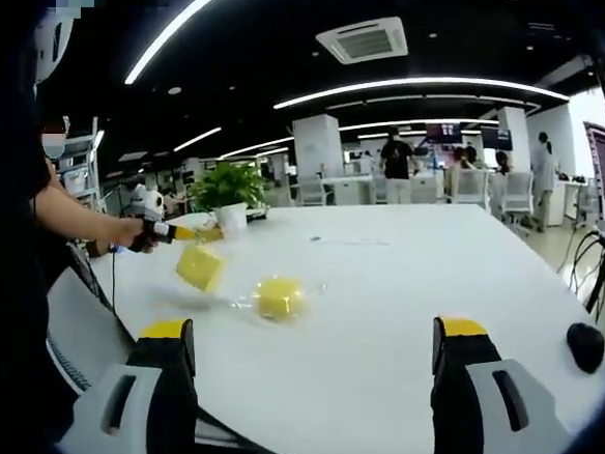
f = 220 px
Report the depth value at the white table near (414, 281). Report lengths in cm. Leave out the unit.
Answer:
38.2
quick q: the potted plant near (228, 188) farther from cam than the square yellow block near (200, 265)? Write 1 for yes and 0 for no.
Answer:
1
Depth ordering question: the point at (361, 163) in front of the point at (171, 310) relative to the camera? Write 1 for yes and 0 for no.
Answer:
0
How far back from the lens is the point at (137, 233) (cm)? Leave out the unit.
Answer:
37.9
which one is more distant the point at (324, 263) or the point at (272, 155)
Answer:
point at (272, 155)
